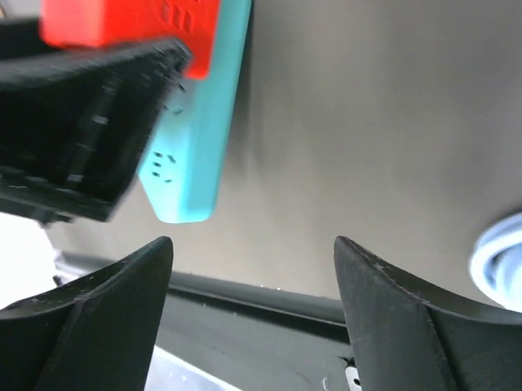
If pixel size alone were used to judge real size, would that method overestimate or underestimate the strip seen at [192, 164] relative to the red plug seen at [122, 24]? underestimate
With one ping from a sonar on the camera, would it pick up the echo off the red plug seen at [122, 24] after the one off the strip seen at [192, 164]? no
